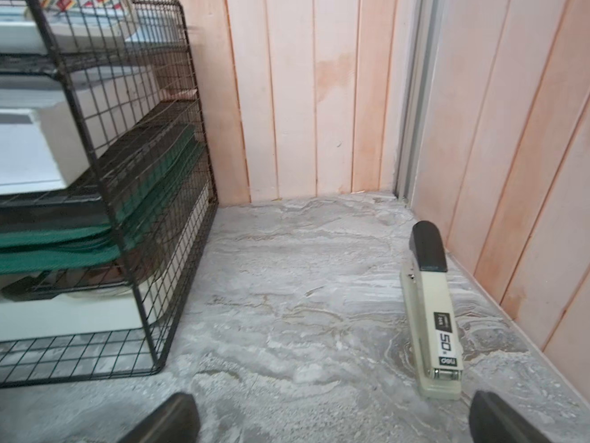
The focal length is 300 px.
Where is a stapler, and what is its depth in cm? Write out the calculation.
Pixel: (433, 311)
Edges: (415, 223), (445, 398)
Size in pixels = √((445 − 415)² + (398 − 223)²) = 178 px
Real size ≈ 15.3 cm
Depth = focal length × real size ÷ size in pixels = 300 × 15.3 ÷ 178 = 25.8 cm
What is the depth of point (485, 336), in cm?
29.2
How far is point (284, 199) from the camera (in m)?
0.531
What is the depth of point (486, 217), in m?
0.389
